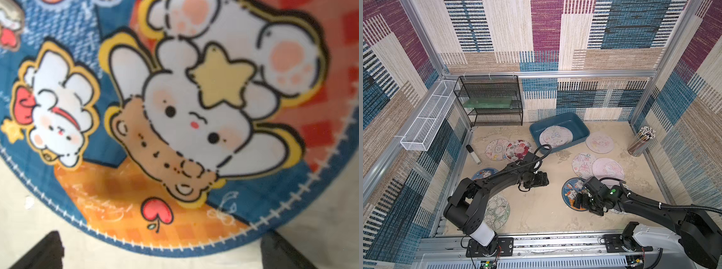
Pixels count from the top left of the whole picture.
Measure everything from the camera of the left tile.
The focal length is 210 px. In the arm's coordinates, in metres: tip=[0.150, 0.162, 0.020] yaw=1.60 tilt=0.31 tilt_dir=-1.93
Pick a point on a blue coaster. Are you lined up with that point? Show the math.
Blue coaster: at (157, 84)
Going straight down, the gripper lands at: (170, 225)
Gap right in the picture: about -0.006 m
Gap up in the picture: about 0.065 m
Picture right, in the arm's axes = (cos(yaw), sin(yaw)) = (cos(1.60), sin(1.60)) = (-0.029, 1.000)
Picture up, in the arm's axes = (-sin(yaw), cos(yaw)) = (-1.000, -0.029)
Move = gap right * picture right + gap up * picture up = -0.006 * (-0.029, 1.000) + 0.065 * (-1.000, -0.029) = (-0.065, -0.008) m
Goal = tip + move = (0.150, 0.162) + (-0.065, -0.008) = (0.085, 0.154) m
Length of the move = sqrt((-0.065)^2 + (-0.008)^2) = 0.065 m
Lined up (within 0.02 m)? 0.065 >= 0.02, so no
